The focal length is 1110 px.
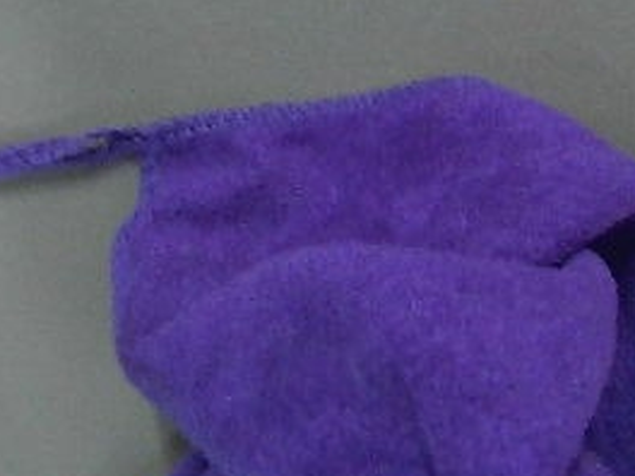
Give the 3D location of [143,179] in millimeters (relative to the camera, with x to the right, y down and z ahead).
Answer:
(-39, -13, 251)

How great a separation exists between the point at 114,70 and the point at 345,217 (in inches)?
2.49

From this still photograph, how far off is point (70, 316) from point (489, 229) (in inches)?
3.84

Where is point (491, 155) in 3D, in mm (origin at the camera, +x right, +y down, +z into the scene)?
(37, -17, 231)

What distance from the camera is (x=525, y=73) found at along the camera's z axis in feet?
0.79

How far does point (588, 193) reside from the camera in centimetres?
22.4

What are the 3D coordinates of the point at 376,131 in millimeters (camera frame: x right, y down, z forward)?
(13, -23, 238)

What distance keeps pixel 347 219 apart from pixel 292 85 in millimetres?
34

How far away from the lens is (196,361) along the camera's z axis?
22.1 cm

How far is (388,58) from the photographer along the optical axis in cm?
24.4

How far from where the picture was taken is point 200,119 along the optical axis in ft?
0.82

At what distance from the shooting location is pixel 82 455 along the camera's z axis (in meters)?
0.26

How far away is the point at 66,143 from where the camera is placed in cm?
25.3

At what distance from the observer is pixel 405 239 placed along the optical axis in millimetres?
234

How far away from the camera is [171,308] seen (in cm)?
23.9
